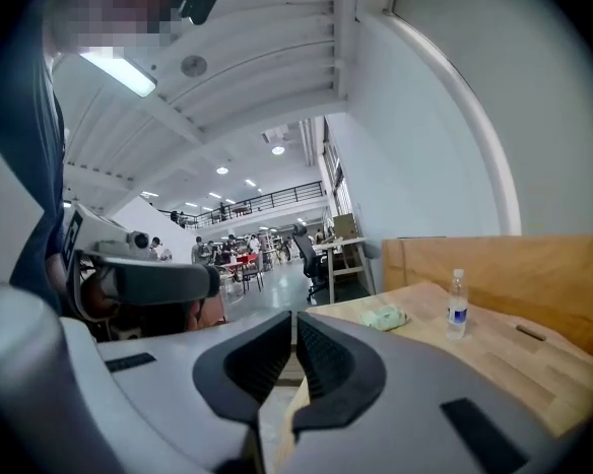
more distant of the spot at (258, 266) / the spot at (366, 137): the spot at (258, 266)
sensor-to-spot at (302, 208) distance: 4.2 m
the spot at (358, 194) → the spot at (258, 266) length: 2.5 m
the spot at (366, 137) to the spot at (411, 278) dist: 1.5 m
true distance the spot at (254, 118) to the spot at (302, 208): 2.8 m
the spot at (358, 194) distance from viewpoint: 2.3 m
